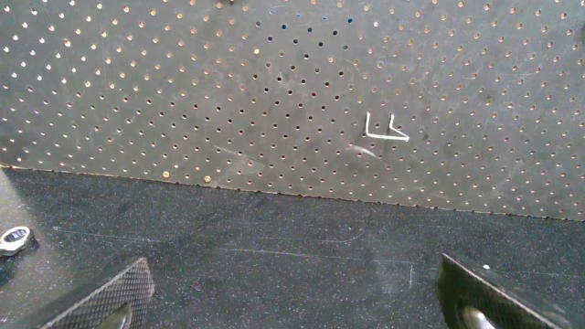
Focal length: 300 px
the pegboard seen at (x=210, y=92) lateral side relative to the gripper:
left
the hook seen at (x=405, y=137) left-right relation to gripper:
right
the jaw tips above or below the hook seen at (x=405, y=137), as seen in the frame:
below
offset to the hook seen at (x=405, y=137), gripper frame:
right by 4.4 inches, down by 1.6 inches, forward by 9.2 inches
